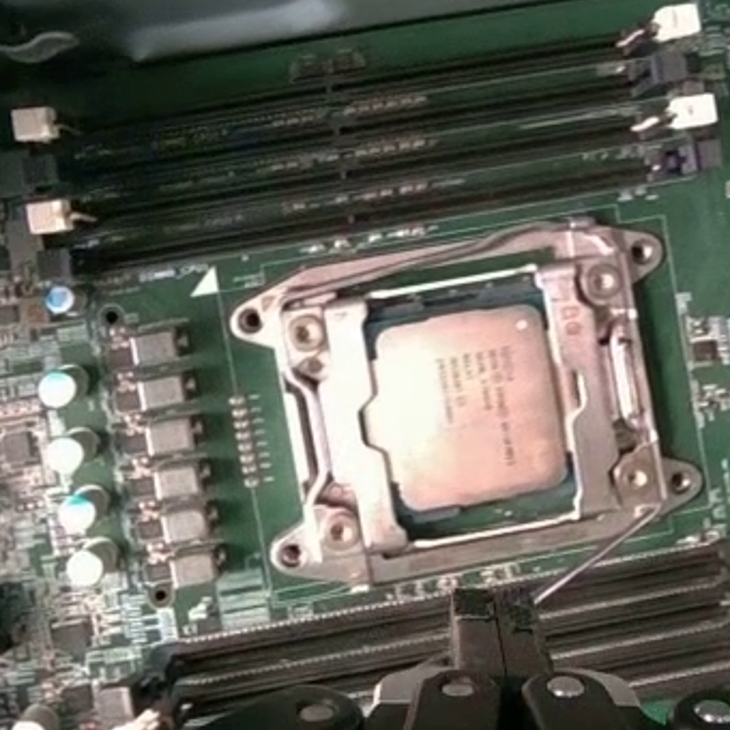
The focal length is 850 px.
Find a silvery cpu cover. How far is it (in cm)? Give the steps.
Pixel: (617, 370)
Edges: (290, 433), (646, 375)
Apparent span = √((646 − 290)² + (433 − 375)²) = 361 px
Real span ≈ 8.4 cm
Distance = focal length × real span ÷ apparent span = 850 × 8.4 ÷ 361 = 19.8 cm
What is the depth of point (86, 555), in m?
0.19
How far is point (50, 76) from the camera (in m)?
0.20
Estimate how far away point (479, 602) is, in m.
0.14
